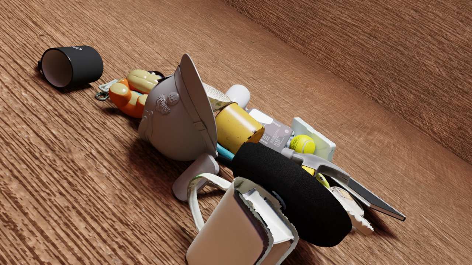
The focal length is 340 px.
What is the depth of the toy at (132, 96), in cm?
73.9
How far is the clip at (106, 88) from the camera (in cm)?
73.0
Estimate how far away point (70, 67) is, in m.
0.650
